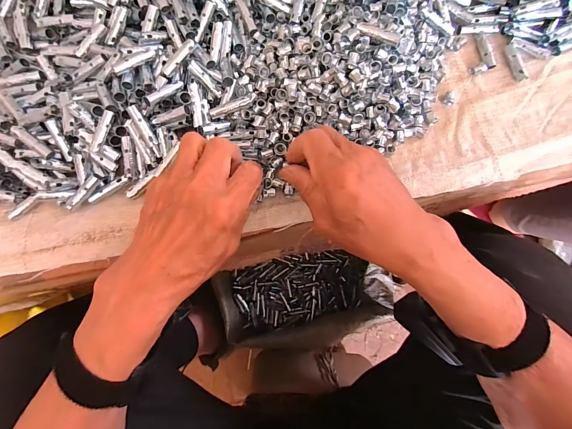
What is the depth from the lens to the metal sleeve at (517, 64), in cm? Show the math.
Edge pixels: (508, 42), (521, 81)
Actual span across the view ≈ 4.4 cm
Apparent span = sqrt((521 - 508)^2 + (81 - 42)^2) = 41 px
Focal length ≈ 310 px
Depth = focal length * actual span / apparent span = 310 * 4.4 / 41 = 33.3 cm
